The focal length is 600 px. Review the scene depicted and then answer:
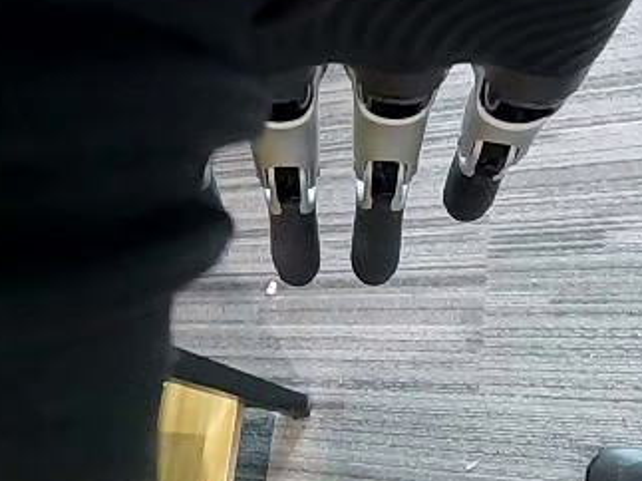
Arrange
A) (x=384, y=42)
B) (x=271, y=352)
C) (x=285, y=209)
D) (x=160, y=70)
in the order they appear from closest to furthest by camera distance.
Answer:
(x=160, y=70)
(x=384, y=42)
(x=285, y=209)
(x=271, y=352)

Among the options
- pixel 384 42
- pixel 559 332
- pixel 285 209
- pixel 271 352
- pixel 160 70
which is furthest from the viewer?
pixel 271 352

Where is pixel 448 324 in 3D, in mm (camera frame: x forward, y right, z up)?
(609, 132, -87)

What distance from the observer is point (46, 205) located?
46mm

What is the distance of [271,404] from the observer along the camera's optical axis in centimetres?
58.4

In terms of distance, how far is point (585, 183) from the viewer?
0.608 metres

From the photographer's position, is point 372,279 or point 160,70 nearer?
point 160,70

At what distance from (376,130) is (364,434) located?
1.729 feet

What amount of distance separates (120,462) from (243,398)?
51.6 centimetres

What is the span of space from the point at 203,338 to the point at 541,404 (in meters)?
0.401

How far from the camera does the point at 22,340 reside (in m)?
0.046

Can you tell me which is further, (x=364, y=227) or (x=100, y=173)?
(x=364, y=227)

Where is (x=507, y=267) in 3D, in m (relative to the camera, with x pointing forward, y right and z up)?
(0.606, 0.192, -0.027)

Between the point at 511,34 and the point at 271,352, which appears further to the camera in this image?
the point at 271,352

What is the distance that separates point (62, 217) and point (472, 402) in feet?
1.881

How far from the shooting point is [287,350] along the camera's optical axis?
0.677 meters

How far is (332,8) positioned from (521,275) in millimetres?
573

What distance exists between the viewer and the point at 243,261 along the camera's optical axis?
0.748m

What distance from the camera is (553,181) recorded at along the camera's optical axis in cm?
62.2

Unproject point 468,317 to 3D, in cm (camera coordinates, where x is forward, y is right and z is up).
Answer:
(60.4, 15.1, -7.8)

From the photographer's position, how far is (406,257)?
65.7cm

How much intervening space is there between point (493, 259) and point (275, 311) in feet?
0.843

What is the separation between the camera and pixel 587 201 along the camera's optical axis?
0.600 m
